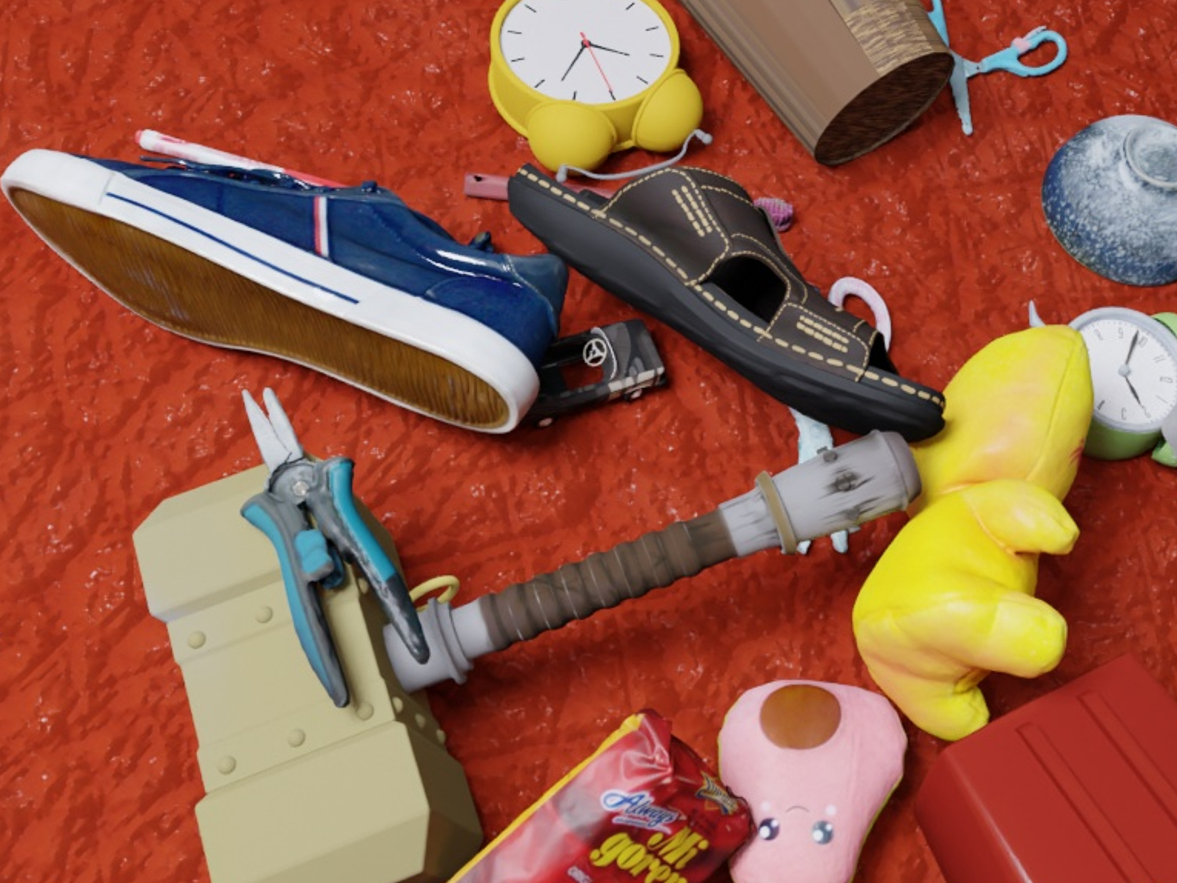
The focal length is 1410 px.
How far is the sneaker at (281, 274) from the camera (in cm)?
72.0
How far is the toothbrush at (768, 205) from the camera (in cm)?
81.8
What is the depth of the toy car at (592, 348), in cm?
74.9
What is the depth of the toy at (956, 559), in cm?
69.5
